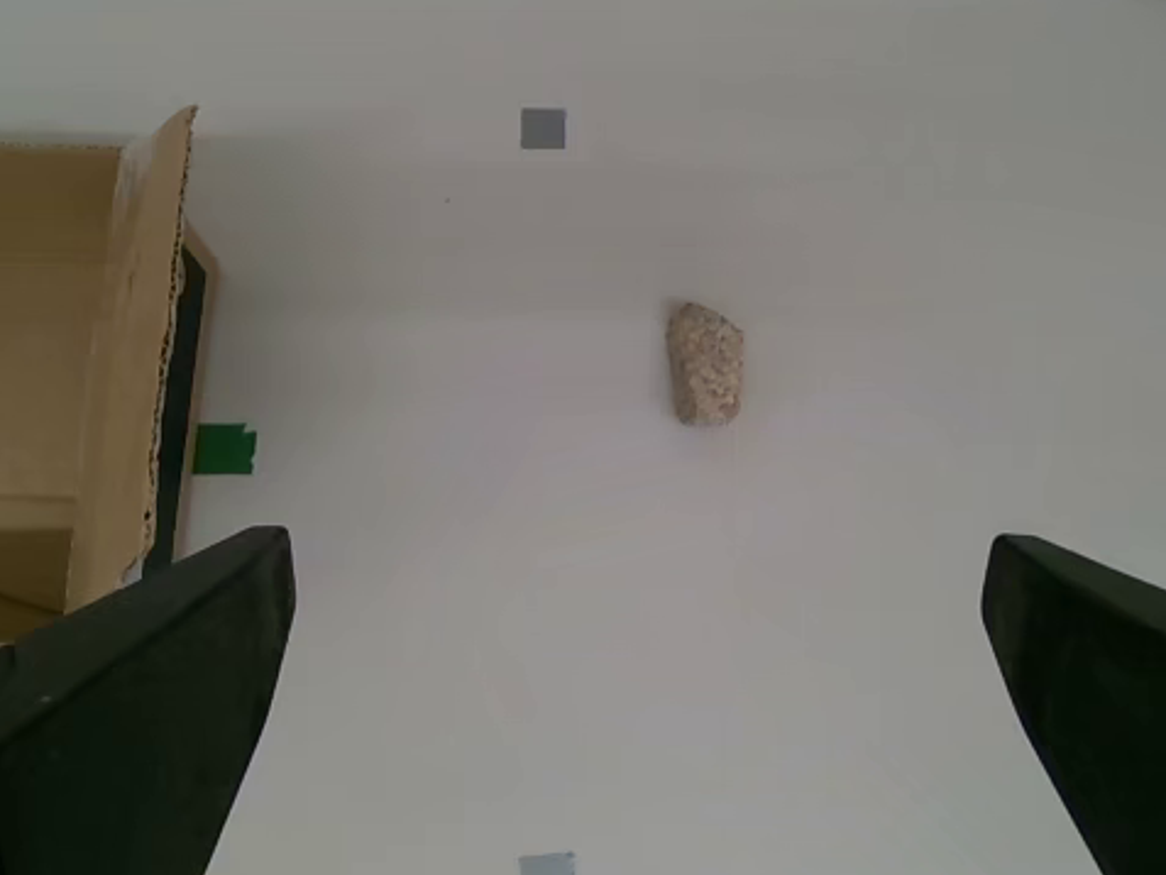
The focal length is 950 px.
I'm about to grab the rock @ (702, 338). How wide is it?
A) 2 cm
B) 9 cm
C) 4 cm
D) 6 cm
C) 4 cm

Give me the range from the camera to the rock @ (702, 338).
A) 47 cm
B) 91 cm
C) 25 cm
A) 47 cm

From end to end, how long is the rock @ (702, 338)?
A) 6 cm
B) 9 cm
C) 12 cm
A) 6 cm

